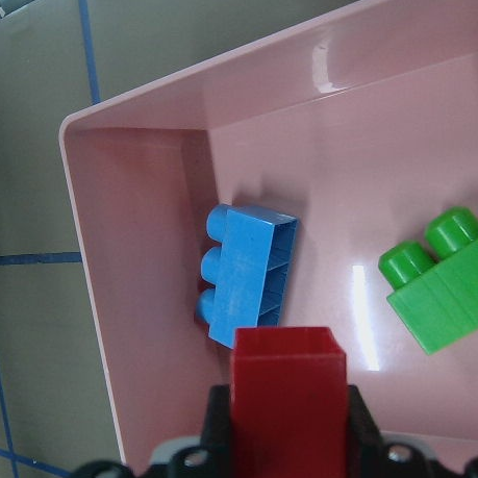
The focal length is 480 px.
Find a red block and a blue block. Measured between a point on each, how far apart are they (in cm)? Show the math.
Red block: at (288, 408), depth ≈ 13.4 cm
Blue block: at (247, 268), depth ≈ 32.0 cm
Gap in the image plane ≈ 3.0 cm
Depth gap = 32.0 − 13.4 = 18.6 cm
Distance = √(gap in the image plane² + depth gap²) = √(3.0² + 18.6²) = 18.8 cm
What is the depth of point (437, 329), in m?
0.256
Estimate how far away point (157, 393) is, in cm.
33.0
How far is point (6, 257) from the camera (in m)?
0.531
